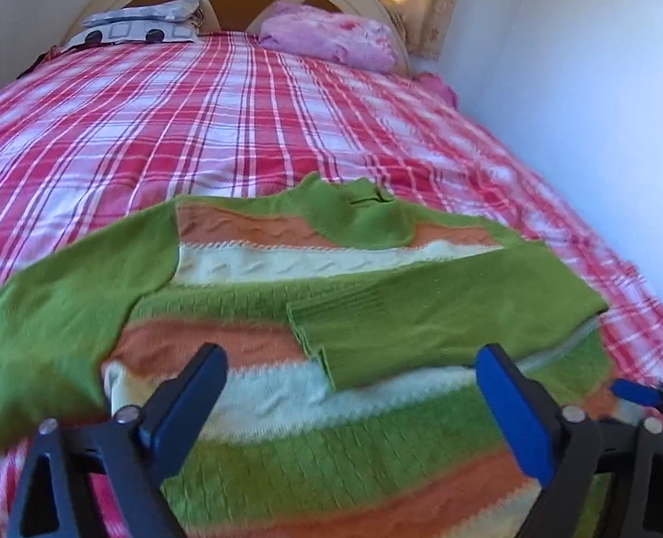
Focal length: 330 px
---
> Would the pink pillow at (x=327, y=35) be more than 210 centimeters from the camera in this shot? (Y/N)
N
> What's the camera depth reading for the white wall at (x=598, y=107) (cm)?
The camera is 103.2 centimeters from the white wall at (x=598, y=107).
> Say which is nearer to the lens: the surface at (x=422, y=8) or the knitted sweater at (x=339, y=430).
That would be the knitted sweater at (x=339, y=430).
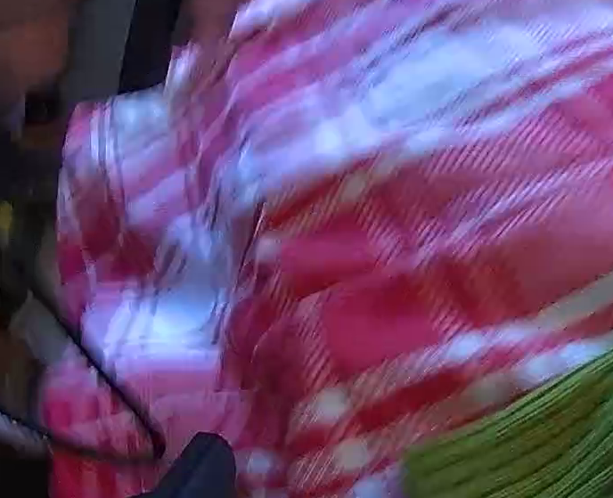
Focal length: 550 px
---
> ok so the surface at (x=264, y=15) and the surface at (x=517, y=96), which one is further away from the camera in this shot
My answer is the surface at (x=264, y=15).
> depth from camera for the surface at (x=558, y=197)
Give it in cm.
I'd estimate 14.8 centimeters.
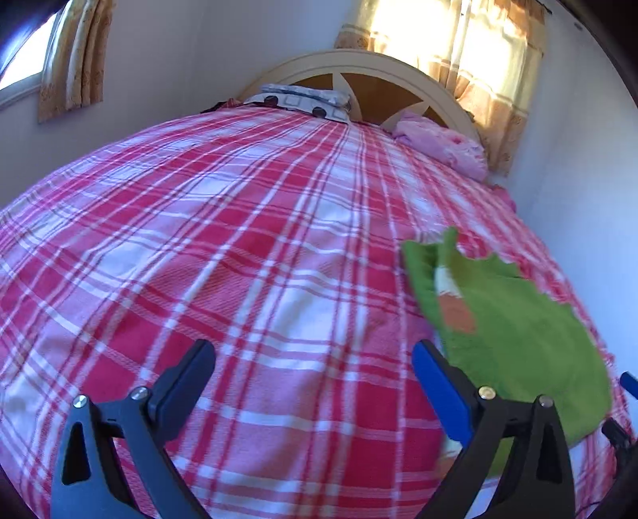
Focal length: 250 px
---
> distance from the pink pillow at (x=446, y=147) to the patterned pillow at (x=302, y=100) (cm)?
roughly 82.9 centimeters
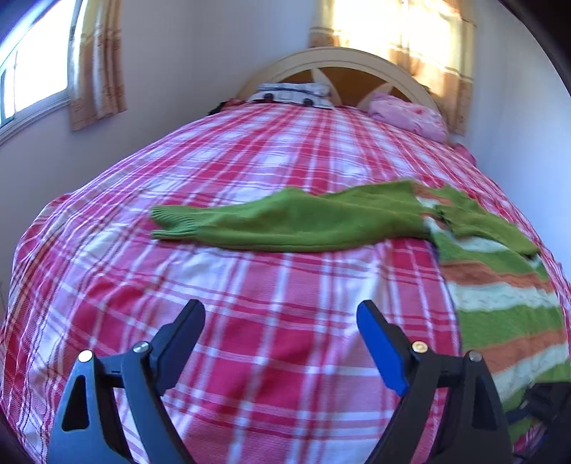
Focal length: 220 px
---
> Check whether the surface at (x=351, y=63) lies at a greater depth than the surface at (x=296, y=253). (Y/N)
Y
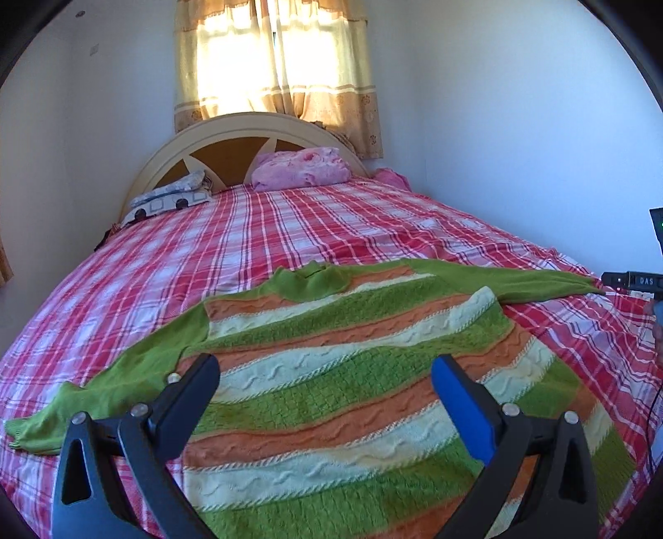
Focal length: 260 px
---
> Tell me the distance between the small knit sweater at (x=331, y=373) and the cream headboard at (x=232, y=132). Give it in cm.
174.5 centimeters or so.
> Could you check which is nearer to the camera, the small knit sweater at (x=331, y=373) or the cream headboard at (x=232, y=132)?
The nearer one is the small knit sweater.
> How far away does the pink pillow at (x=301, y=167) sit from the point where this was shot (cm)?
132.2 centimeters, roughly.
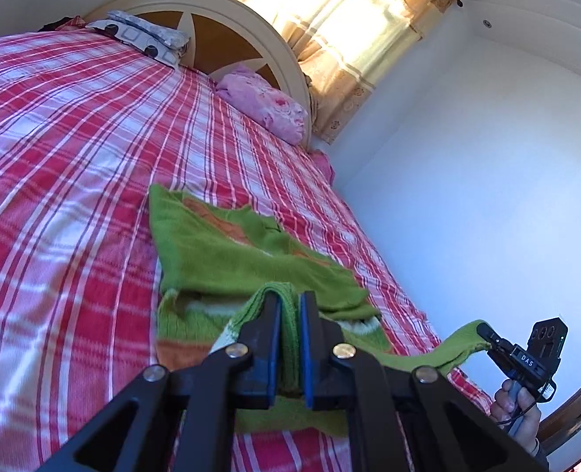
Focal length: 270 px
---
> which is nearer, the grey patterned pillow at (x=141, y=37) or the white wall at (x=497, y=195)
That's the grey patterned pillow.
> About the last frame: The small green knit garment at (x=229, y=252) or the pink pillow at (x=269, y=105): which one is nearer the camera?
The small green knit garment.
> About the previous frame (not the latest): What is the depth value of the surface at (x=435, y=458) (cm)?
Around 14.4 centimeters.
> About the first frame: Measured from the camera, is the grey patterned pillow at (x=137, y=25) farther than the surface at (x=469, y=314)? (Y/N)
Y
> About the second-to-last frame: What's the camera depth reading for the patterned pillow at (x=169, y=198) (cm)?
124.4 centimeters from the camera.
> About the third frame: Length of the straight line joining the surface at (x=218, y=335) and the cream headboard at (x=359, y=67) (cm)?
roughly 173.6 centimeters
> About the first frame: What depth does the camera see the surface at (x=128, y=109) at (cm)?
Roughly 41.5 centimeters.
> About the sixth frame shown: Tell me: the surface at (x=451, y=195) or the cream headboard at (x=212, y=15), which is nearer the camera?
Pretty sure it's the cream headboard at (x=212, y=15).
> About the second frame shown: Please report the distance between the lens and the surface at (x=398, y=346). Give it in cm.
I'd say 14.5 centimeters.
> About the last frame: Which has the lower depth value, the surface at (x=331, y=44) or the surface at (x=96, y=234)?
Going with the surface at (x=96, y=234).
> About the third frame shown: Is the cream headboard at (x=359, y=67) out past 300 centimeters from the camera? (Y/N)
N
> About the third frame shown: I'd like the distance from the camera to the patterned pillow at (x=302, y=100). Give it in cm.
Roughly 111.3 centimeters from the viewpoint.
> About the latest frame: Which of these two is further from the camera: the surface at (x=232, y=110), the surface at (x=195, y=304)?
That's the surface at (x=232, y=110).
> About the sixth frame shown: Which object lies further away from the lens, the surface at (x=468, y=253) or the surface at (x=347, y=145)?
The more distant is the surface at (x=347, y=145).
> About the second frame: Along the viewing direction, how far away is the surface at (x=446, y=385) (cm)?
13.0 centimeters.
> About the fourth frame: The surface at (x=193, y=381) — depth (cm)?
Somewhere near 13.4 centimeters.
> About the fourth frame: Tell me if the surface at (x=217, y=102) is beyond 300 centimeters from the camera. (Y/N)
N
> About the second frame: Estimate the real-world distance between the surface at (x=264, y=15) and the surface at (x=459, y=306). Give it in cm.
approx 26.1 centimeters
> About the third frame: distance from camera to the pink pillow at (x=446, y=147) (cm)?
Depth: 104.2 centimeters.
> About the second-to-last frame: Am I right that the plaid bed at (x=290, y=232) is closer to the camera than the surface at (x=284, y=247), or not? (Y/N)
N
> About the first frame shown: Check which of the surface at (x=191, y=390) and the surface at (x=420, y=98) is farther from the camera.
The surface at (x=420, y=98) is the more distant one.
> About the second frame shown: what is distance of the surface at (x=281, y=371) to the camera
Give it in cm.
16.4 centimeters from the camera.
